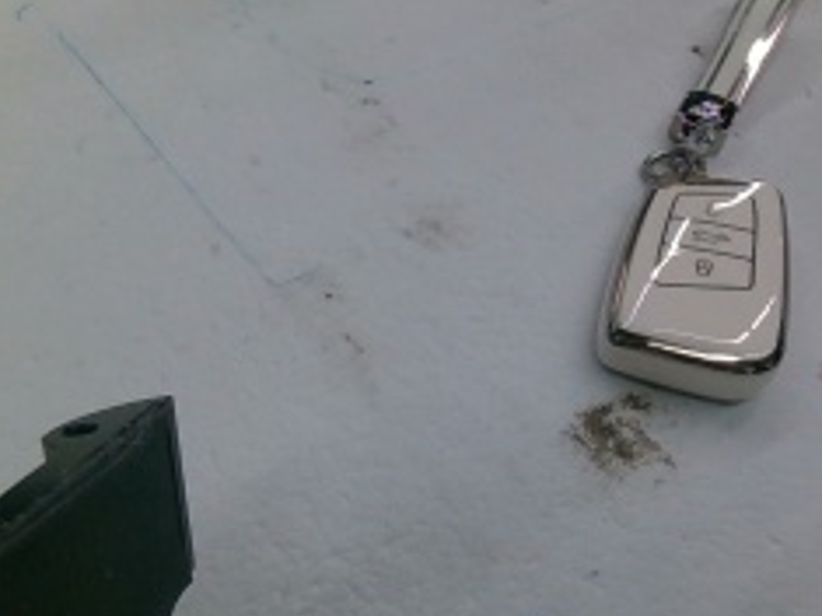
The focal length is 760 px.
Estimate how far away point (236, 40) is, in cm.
23.8
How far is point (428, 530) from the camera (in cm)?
15.3
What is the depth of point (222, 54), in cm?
23.4
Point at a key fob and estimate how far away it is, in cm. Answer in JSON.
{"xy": [690, 334], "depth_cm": 16.7}
